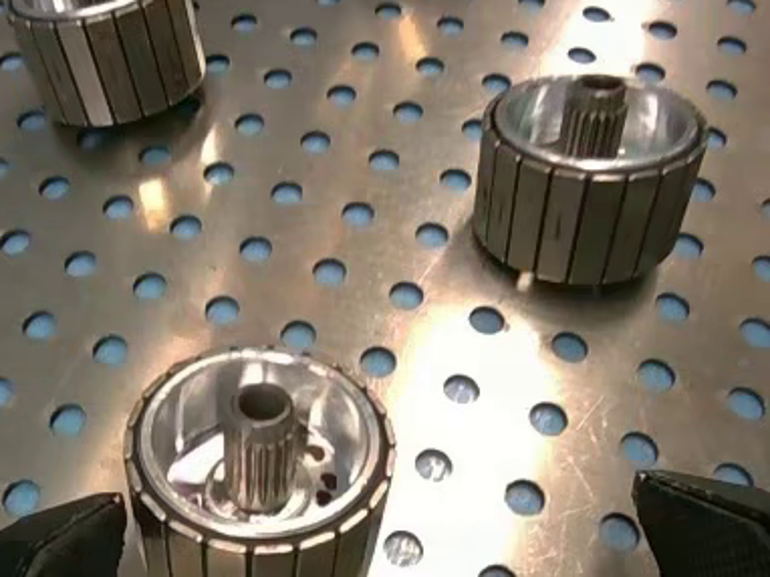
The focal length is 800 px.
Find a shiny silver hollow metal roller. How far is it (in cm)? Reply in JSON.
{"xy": [103, 21], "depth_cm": 15.5}
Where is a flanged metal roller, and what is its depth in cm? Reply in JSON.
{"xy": [259, 450], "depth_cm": 10.3}
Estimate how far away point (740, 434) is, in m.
0.130
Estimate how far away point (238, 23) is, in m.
0.196
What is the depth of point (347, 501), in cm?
10.3
